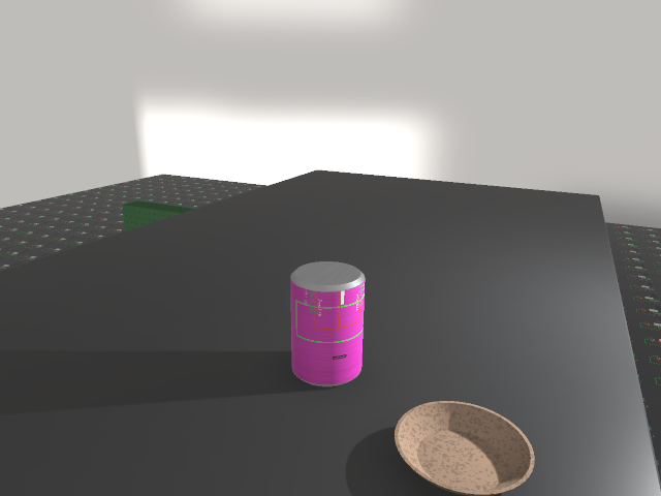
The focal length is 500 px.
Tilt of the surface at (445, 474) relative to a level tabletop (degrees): 0 degrees
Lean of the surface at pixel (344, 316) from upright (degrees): 0 degrees
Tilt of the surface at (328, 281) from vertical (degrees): 88 degrees
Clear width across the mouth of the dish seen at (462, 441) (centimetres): 10.2cm
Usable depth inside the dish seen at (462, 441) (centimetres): 1.6cm
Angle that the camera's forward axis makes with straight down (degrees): 72 degrees
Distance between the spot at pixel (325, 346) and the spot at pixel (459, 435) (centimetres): 14.3cm
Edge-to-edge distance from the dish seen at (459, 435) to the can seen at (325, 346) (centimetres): 8.3cm
